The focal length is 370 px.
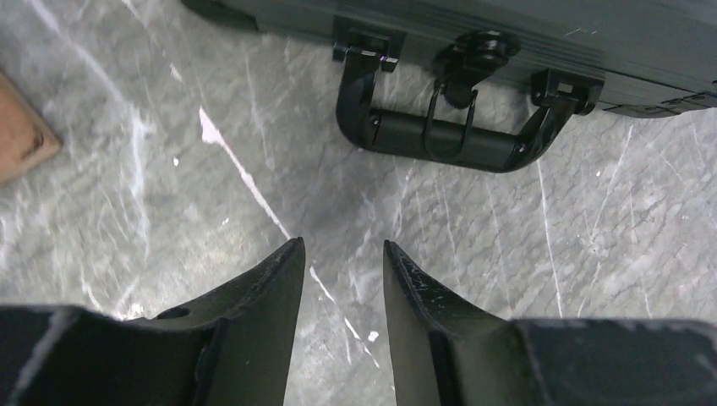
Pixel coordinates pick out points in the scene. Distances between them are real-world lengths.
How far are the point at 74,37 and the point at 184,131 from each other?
75mm

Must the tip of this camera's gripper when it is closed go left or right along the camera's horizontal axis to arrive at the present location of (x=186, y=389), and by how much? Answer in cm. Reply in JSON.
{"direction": "left", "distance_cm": 2.0}

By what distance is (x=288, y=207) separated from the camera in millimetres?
225

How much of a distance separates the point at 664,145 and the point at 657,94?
0.089 meters

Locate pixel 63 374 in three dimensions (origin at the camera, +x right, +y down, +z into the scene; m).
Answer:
(-0.026, 0.015, 0.032)

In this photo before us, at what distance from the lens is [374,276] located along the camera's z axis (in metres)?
0.237

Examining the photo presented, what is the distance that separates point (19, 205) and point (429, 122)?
0.231m

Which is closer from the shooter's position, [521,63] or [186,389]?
[186,389]

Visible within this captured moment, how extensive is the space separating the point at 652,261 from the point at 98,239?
38.4 centimetres

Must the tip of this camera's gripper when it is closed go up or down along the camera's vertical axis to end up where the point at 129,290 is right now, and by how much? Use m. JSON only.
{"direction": "down", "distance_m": 0.032}

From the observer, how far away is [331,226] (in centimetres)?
23.0

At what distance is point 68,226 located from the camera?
0.201 meters

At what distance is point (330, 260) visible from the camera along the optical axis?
9.08 inches

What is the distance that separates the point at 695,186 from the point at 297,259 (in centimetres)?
32.9

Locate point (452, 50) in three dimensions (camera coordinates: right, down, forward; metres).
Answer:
(0.050, -0.082, 0.191)

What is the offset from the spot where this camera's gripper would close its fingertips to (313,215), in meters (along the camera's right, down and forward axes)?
(-0.021, -0.011, 0.078)

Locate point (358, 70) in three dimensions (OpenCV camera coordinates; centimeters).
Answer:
(0.0, -7.1, 19.2)

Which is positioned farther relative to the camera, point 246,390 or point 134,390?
point 246,390

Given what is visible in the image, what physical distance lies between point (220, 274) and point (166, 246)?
3.5 centimetres

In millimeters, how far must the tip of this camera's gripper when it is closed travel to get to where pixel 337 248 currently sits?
83

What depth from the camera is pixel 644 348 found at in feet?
0.106

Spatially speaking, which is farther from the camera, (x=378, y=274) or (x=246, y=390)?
(x=378, y=274)

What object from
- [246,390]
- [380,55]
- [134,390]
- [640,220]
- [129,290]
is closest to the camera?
[134,390]

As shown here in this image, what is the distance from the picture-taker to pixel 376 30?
0.181m

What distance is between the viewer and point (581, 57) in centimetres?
18.4

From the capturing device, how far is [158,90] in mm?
208

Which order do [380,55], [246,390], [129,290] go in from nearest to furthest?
[246,390]
[380,55]
[129,290]
